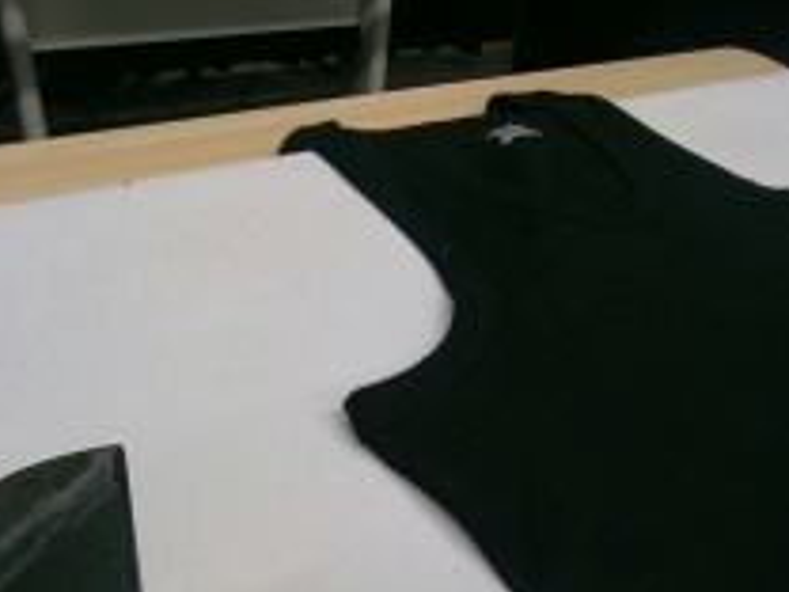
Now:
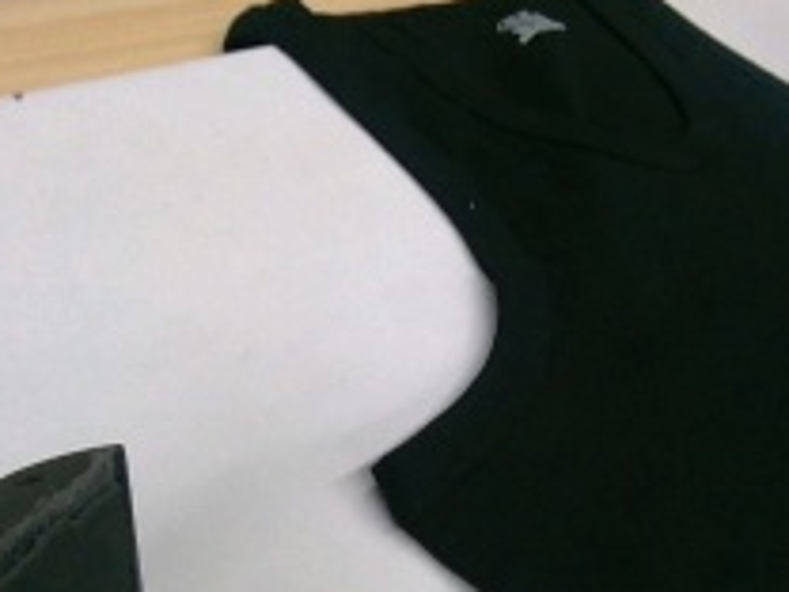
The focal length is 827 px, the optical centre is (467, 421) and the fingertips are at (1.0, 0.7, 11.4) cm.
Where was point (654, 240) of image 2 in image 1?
[588, 273]
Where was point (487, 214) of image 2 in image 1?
[456, 255]
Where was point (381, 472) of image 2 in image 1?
[350, 404]
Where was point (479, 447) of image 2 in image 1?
[426, 394]
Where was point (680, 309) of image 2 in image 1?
[603, 317]
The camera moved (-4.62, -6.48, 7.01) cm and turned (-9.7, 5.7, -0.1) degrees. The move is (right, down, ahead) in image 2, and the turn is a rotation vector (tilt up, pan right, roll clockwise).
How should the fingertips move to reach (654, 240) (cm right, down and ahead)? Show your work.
Same point in image 1: (588, 273)
Lens distortion: small
Corrected for the turn = (588, 273) rotated by (9.7, -5.7, 0.1) degrees = (509, 125)
Parallax in x = 509 - 654 = -145 px
Pixels from centre = 509 - 467 = 42 px
Depth = (focal length × move right - pixels from centre × move ahead) / parallax = (827 × (-4.62) - 42 × 7.01) / (-145) = (-3820.74 - 294.42) / (-145) = -4115.16 / (-145) = 28.4 cm
Right of the camera = (x - centre x) × depth / focal length = (654 - 467) × 28.4 / 827 = 6.4 cm
Down from the camera = (y - centre y) × depth / focal length = (240 - 421) × 28.4 / 827 = -6.2 cm
Offset = (right, down, depth) - fingertips = (6.4, -6.2, 28.4) - (1.0, 0.7, 11.4) = (5.4, -6.9, 17.0) cm
Between the fingers? no
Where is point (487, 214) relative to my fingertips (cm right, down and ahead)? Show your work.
Same point in image 1: (456, 255)
Lens distortion: small
Corrected for the turn = (456, 255) rotated by (9.7, -5.7, 0.1) degrees = (371, 101)
Parallax in x = 371 - 487 = -116 px
Pixels from centre = 371 - 467 = -96 px
Depth = (focal length × move right - pixels from centre × move ahead) / parallax = (827 × (-4.62) - (-96) × 7.01) / (-116) = (-3820.74 - (-672.96)) / (-116) = -3147.78 / (-116) = 27.1 cm
Right of the camera = (x - centre x) × depth / focal length = (487 - 467) × 27.1 / 827 = 0.7 cm
Down from the camera = (y - centre y) × depth / focal length = (214 - 421) × 27.1 / 827 = -6.8 cm
Offset = (right, down, depth) - fingertips = (0.7, -6.8, 27.1) - (1.0, 0.7, 11.4) = (-0.3, -7.5, 15.7) cm
Between the fingers? no
